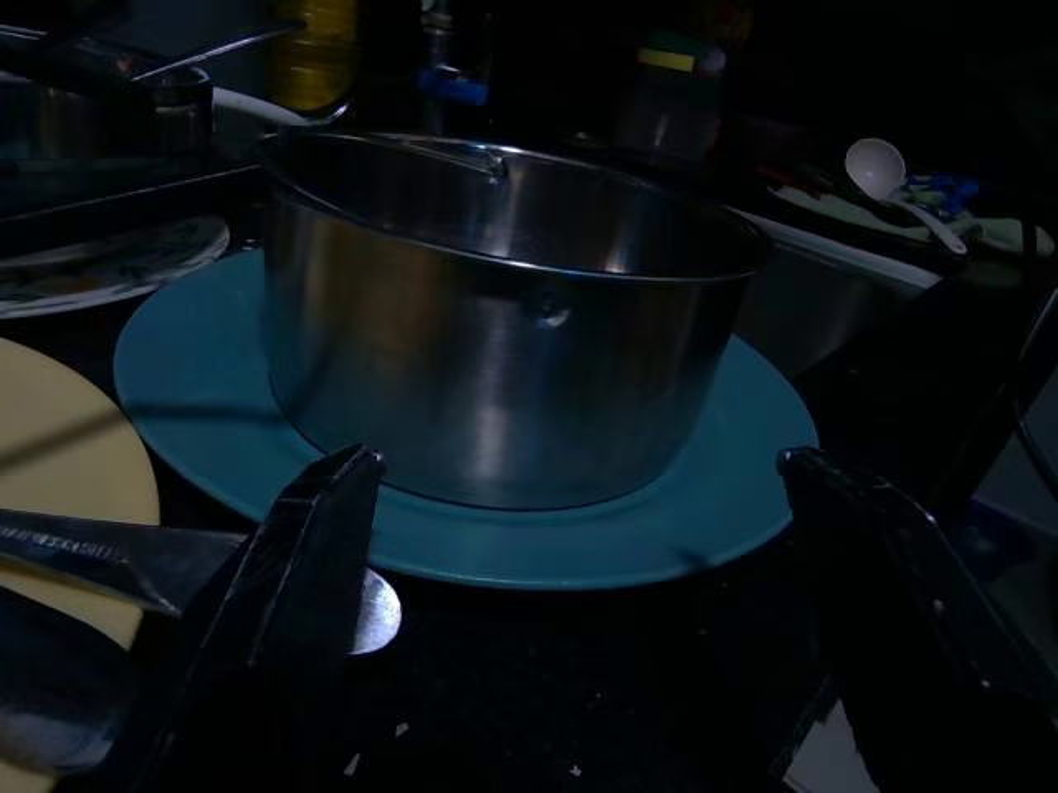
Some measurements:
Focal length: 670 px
The pot at (498, 314) is approximately twelve centimetres in width.
